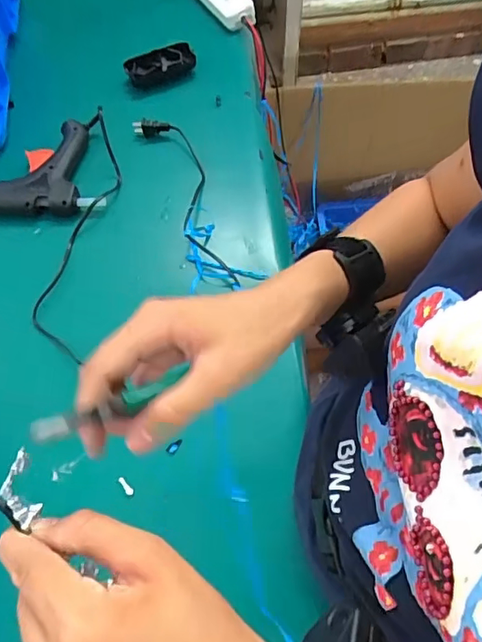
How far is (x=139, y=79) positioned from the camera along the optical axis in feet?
2.298

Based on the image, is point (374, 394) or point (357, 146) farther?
point (357, 146)

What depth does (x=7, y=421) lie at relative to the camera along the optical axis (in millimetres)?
568

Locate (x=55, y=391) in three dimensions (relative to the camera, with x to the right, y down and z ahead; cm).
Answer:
(-20.7, 7.8, 57.0)

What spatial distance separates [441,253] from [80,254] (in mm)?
470

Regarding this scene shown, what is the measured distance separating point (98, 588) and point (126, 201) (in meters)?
0.535

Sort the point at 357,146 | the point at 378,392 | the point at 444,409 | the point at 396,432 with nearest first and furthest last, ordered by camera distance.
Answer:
the point at 444,409
the point at 396,432
the point at 378,392
the point at 357,146

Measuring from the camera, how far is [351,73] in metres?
1.272

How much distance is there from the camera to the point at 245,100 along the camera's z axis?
0.705 meters

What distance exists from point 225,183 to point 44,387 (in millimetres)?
341

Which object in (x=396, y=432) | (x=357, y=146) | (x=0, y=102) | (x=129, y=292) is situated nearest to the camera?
(x=396, y=432)

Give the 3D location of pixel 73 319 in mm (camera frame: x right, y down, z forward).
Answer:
(-193, -3, 584)

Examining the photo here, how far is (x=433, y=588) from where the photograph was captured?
224 millimetres

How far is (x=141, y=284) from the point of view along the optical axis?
23.96 inches

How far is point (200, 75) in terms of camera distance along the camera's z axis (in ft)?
2.288

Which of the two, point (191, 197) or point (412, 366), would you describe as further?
point (191, 197)

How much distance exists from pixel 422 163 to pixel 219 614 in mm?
1159

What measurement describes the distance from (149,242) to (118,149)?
14.0cm

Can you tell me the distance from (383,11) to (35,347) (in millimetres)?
1106

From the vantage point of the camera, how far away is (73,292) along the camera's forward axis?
59.7 cm

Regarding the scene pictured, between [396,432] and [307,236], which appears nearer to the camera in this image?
[396,432]

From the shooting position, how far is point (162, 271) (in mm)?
618

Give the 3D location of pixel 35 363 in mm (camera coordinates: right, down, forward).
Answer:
(-231, 47, 572)
